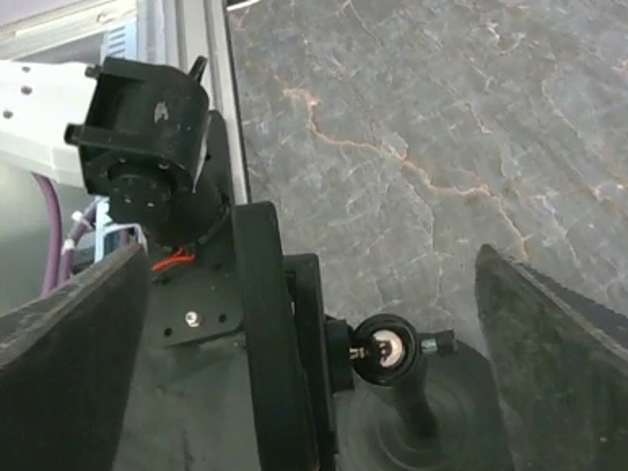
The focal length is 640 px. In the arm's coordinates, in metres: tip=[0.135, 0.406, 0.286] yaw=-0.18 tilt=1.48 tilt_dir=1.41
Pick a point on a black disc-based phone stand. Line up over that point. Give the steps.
Black disc-based phone stand: at (430, 453)
Where the gripper would land: (416, 469)
Error right in the image ~ 0.009 m
Error up in the image ~ 0.008 m
Image right, in the arm's axes = (cos(yaw), sin(yaw)) = (cos(-0.18), sin(-0.18)) = (0.984, -0.179)
Image up, in the arm's axes = (-sin(yaw), cos(yaw)) = (0.179, 0.984)
Move = error right * image right + error up * image up = 0.009 * (0.984, -0.179) + 0.008 * (0.179, 0.984) = (0.010, 0.006) m
Goal = tip + move = (0.135, 0.406) + (0.010, 0.006) = (0.145, 0.412) m
Length of the move = sqrt(0.010**2 + 0.006**2) = 0.012 m
Lined up before the move (within 0.02 m)? 0.012 < 0.02, so yes
